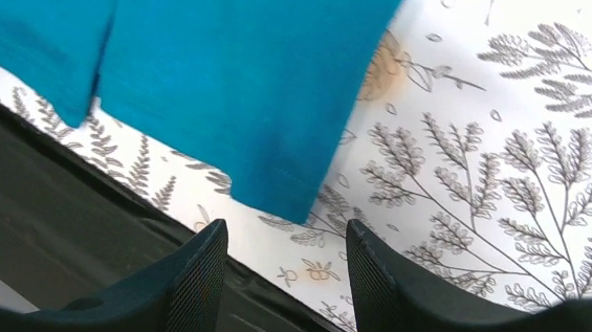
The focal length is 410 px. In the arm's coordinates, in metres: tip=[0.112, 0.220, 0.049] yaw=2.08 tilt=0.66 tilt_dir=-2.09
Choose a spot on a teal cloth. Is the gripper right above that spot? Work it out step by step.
Teal cloth: at (250, 21)
Where the gripper would land: (315, 196)
Offset right in the picture ~ -0.029 m
Offset up in the picture ~ 0.072 m
Picture right, in the arm's axes = (cos(yaw), sin(yaw)) = (cos(2.08), sin(2.08)) = (-0.487, 0.873)
Picture up, in the arm's axes = (-sin(yaw), cos(yaw)) = (-0.873, -0.487)
Move = offset right * picture right + offset up * picture up = -0.029 * (-0.487, 0.873) + 0.072 * (-0.873, -0.487) = (-0.049, -0.060) m
Goal = tip + move = (0.112, 0.220) + (-0.049, -0.060) = (0.063, 0.160) m
Length of the move = sqrt((-0.049)**2 + (-0.060)**2) = 0.077 m
Lined up (within 0.02 m)? 0.077 >= 0.02, so no
